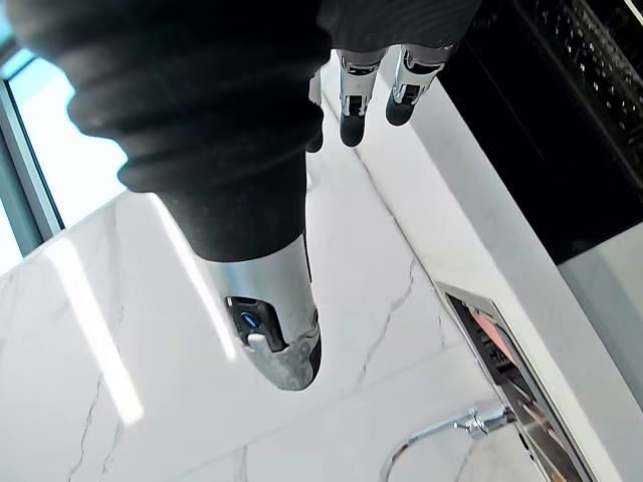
[request] I'd like to know which is nearer the camera: the tap at column 473, row 419 or the white veined wall at column 130, row 330. Answer in JSON.
[reply] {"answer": "tap"}
[request] I'd like to know which is nearer the camera: the point at column 148, row 349 or the point at column 394, row 311. Answer in JSON.
[reply] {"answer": "point at column 394, row 311"}
[request] I'd like to know which is nearer the camera: the point at column 92, row 352 or the point at column 159, row 46. Answer in JSON.
[reply] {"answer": "point at column 159, row 46"}
[request] I'd like to know which is nearer the camera: the point at column 239, row 179 or the point at column 303, row 296. Answer in JSON.
[reply] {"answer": "point at column 239, row 179"}
[request] Tell me the distance between the camera and the point at column 162, row 466. Measure in centimeters. Answer in JSON.
[reply] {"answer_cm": 68.0}
[request] What's the straight distance from the white veined wall at column 130, row 330 over to the point at column 92, row 352, in centimeters? Answer in JSON.
[reply] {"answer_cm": 11.9}
